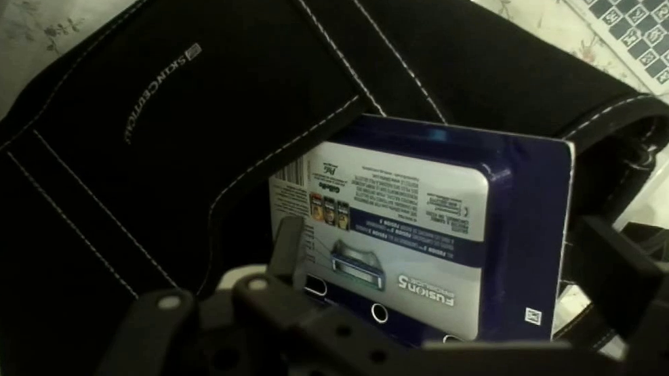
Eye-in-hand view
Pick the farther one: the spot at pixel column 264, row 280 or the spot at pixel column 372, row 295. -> Looks like the spot at pixel column 372, row 295.
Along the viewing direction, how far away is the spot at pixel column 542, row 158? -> It's about 20.0 cm away.
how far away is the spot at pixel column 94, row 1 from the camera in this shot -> Looks like 40.9 cm.
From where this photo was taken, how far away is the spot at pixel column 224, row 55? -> The depth is 28.6 cm.
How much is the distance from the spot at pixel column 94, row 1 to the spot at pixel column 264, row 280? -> About 38.5 cm, straight-line.
